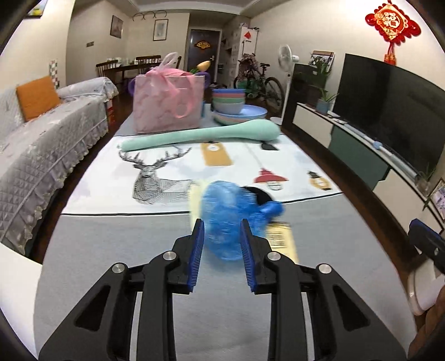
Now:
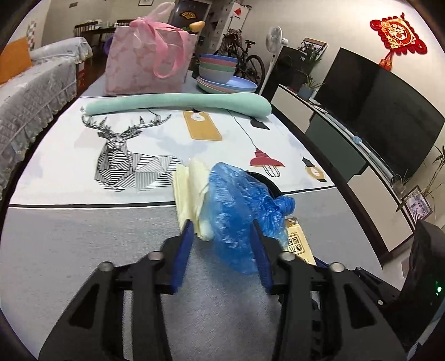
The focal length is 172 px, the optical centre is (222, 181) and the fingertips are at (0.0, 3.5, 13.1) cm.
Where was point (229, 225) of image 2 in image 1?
[216, 227]
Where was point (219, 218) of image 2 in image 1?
[209, 222]
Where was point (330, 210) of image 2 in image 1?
[330, 214]
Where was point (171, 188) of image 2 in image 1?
[188, 202]
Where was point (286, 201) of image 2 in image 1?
[272, 206]
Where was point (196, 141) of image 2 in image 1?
[209, 167]
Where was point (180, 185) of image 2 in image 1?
[194, 199]
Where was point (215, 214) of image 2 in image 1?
[207, 219]
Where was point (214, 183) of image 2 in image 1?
[207, 194]
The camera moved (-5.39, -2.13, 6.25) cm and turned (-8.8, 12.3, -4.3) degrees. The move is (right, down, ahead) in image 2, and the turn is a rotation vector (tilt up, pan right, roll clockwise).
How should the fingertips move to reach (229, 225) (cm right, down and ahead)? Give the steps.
In image 1: (216, 227)
Lens distortion: small
With the camera's turn undone = (216, 227) rotated by (8.8, -12.3, 4.3) degrees = (176, 199)
Parallax in x = 176 − 229 = -53 px
Pixels from centre = 176 − 222 = -46 px
Depth = (focal length × move right − pixels from centre × move ahead) ÷ parallax = (172 × (-5.39) − (-46) × 6.25) ÷ (-53) = (-927.08 − (-287.5)) ÷ (-53) = -639.58 ÷ (-53) = 12.1 cm
Right of the camera = (x − centre x) × depth ÷ focal length = (229 − 222) × 12.1 ÷ 172 = 0.5 cm
Down from the camera = (y − centre y) × depth ÷ focal length = (225 − 181) × 12.1 ÷ 172 = 3.1 cm
From the fingertips = (right, down, depth) − fingertips = (0.5, 3.1, 12.1) − (0.0, 3.5, 13.1) = (0.5, -0.4, -1.0) cm
Would closing now pinch that exact spot? yes
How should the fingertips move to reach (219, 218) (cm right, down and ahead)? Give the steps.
In image 1: (209, 222)
Lens distortion: small
With the camera's turn undone = (209, 222) rotated by (8.8, -12.3, 4.3) degrees = (169, 193)
Parallax in x = 169 − 219 = -50 px
Pixels from centre = 169 − 222 = -53 px
Depth = (focal length × move right − pixels from centre × move ahead) ÷ parallax = (172 × (-5.39) − (-53) × 6.25) ÷ (-50) = (-927.08 − (-331.25)) ÷ (-50) = -595.83 ÷ (-50) = 11.9 cm
Right of the camera = (x − centre x) × depth ÷ focal length = (219 − 222) × 11.9 ÷ 172 = -0.2 cm
Down from the camera = (y − centre y) × depth ÷ focal length = (218 − 181) × 11.9 ÷ 172 = 2.6 cm
From the fingertips = (right, down, depth) − fingertips = (-0.2, 2.6, 11.9) − (0.0, 3.5, 13.1) = (-0.2, -0.9, -1.2) cm
Would closing now pinch that exact spot? maybe
